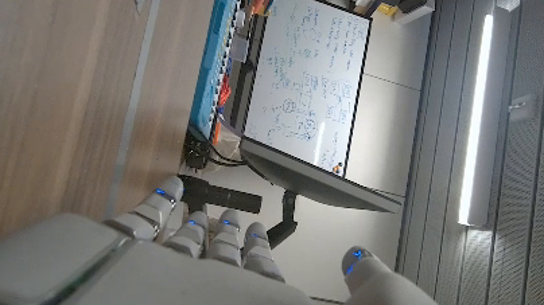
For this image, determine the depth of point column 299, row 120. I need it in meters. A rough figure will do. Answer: 2.1 m
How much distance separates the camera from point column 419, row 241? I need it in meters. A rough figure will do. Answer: 2.1 m
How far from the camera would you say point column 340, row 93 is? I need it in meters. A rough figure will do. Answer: 2.2 m
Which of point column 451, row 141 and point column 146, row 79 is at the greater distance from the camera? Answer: point column 451, row 141
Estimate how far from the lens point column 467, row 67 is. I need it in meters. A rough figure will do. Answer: 2.1 m
